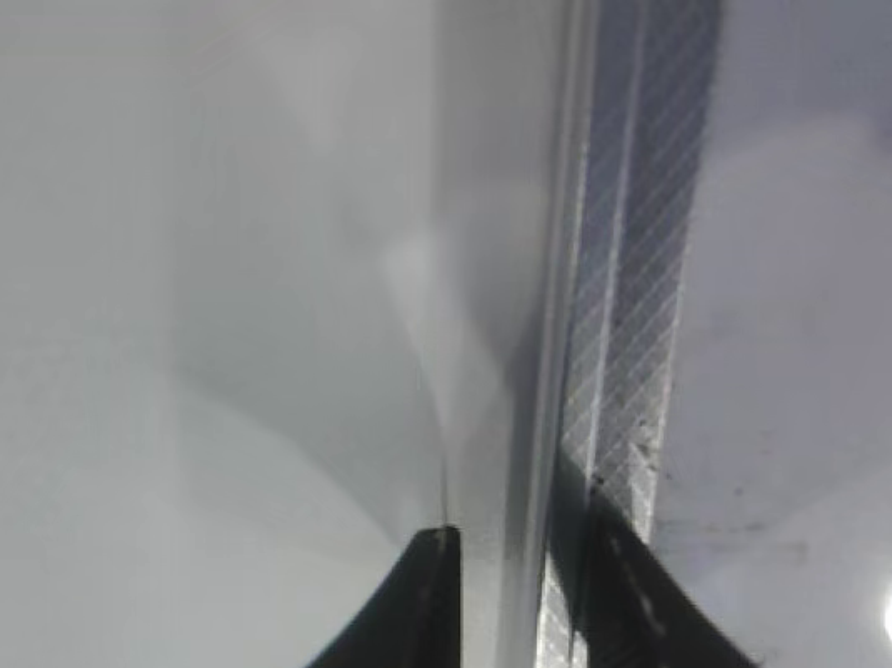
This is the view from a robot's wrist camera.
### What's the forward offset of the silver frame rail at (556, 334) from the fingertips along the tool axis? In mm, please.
13 mm

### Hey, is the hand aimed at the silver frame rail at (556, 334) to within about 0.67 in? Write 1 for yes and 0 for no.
0

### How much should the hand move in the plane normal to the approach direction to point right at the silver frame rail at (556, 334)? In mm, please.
right: 4 mm; up: 39 mm

